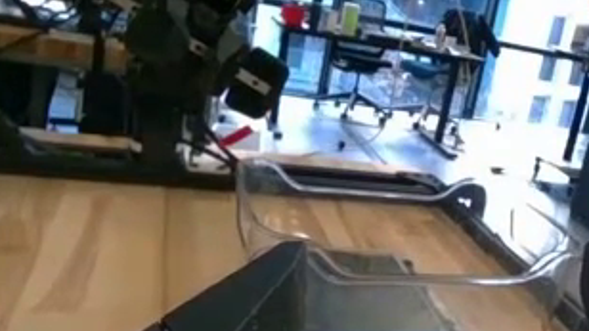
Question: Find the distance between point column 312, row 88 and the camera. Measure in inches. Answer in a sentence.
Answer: The depth of point column 312, row 88 is 151.6 inches.

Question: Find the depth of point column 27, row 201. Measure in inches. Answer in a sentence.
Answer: In camera coordinates, point column 27, row 201 has a depth of 25.6 inches.

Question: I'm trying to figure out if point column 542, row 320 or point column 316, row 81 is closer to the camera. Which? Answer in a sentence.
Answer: In this photo, of point column 542, row 320 and point column 316, row 81, the one closer to the camera is point column 542, row 320.

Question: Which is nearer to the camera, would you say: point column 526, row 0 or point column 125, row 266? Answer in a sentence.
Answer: Comparing point column 526, row 0 with point column 125, row 266, the nearer to the camera is point column 125, row 266.

